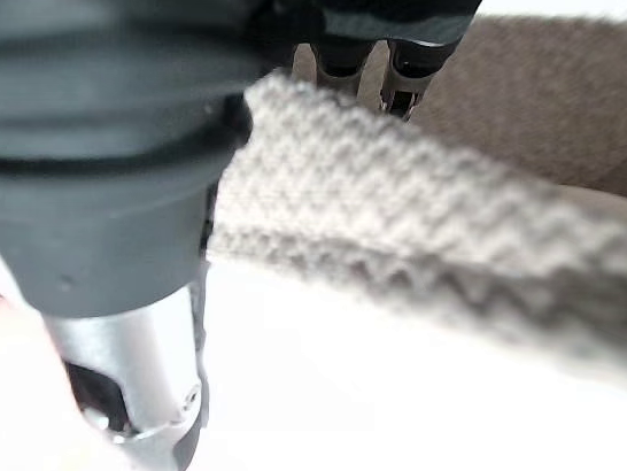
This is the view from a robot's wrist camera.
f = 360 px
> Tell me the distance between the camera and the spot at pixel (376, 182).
3 inches
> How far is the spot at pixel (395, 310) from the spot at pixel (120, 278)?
2 inches
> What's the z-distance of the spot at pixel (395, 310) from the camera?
3 inches
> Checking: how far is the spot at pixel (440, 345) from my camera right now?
3 inches
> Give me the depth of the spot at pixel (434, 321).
3 inches
